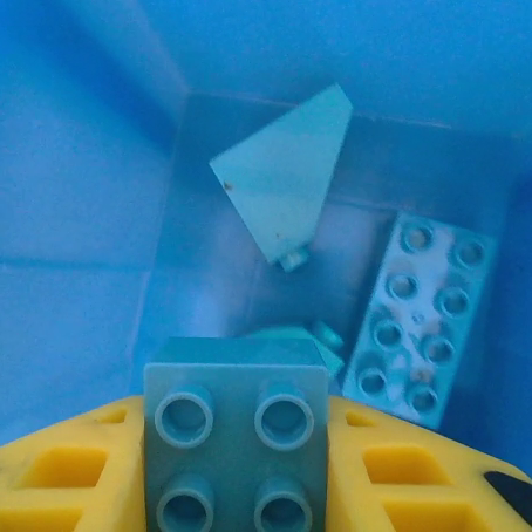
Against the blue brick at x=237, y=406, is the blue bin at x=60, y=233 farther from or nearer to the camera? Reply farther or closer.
farther
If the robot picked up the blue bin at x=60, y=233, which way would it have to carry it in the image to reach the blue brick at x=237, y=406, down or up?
down
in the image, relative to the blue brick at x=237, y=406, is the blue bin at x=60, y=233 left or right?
left
